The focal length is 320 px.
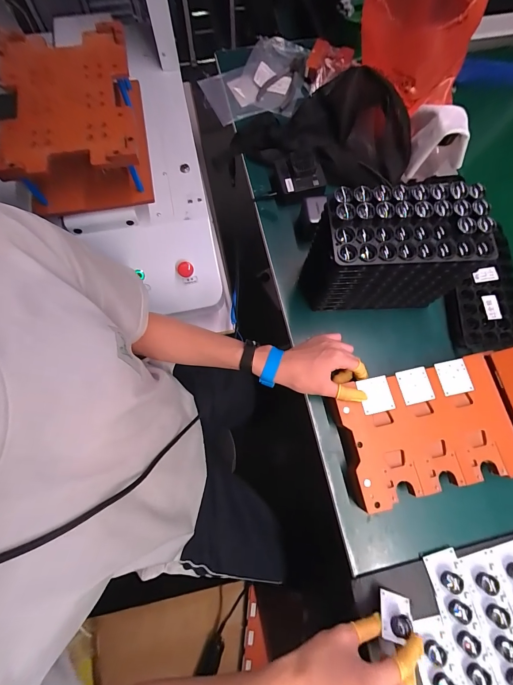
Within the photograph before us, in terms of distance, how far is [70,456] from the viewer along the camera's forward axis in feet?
0.795

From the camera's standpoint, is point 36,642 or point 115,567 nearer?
point 36,642

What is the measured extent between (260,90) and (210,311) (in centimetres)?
43.2

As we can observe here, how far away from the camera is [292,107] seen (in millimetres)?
610

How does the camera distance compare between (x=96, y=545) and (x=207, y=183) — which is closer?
(x=96, y=545)

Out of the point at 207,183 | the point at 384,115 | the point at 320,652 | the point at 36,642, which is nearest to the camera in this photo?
the point at 36,642

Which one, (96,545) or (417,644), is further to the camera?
(417,644)

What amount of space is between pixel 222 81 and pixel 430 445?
29.10 inches

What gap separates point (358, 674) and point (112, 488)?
0.320 m

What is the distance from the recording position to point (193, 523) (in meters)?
0.514

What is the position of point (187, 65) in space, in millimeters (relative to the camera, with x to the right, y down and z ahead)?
(-264, -1063, 1230)

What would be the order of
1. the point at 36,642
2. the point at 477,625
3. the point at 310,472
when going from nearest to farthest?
the point at 36,642
the point at 477,625
the point at 310,472

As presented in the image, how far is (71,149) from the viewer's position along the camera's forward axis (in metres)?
0.442

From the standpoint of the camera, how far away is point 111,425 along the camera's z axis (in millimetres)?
283

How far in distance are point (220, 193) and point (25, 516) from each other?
0.709 metres

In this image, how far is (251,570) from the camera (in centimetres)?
60.6

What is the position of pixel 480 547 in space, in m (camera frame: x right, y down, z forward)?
(0.299, 0.273, 0.429)

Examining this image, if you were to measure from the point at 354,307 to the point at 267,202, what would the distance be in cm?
24.2

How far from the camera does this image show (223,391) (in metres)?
0.593

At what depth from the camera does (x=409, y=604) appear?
40.8cm

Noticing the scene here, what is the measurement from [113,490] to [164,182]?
53.9 cm

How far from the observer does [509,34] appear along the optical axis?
0.688 meters

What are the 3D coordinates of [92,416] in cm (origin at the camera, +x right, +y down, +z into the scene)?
(-13.6, 6.2, 26.5)
